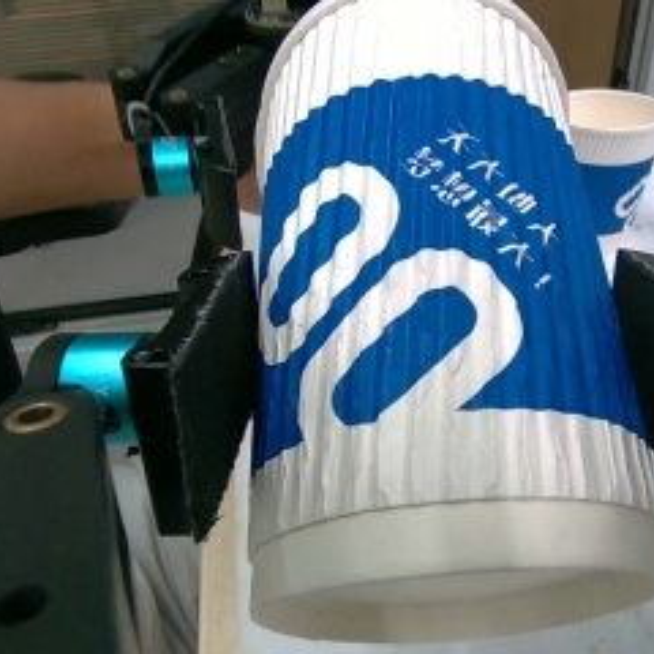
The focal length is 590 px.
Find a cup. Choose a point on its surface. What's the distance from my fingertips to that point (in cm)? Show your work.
Where the fingertips would meet: pixel (434, 360), depth ≈ 11.2 cm
Cup: pixel (619, 148), depth ≈ 35.3 cm
Forward = object depth - fingertip depth = 35.3 - 11.2 = 24.1 cm
Right of the fingertips ≈ 13.0 cm
Down from the fingertips ≈ -11.3 cm
Total distance = √(forward² + right² + down²) = √(24.1² + 13.0² + (-11.3)²) = 29.6 cm
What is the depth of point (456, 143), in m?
0.084
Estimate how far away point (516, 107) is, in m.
0.093
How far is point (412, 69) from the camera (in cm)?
9.1
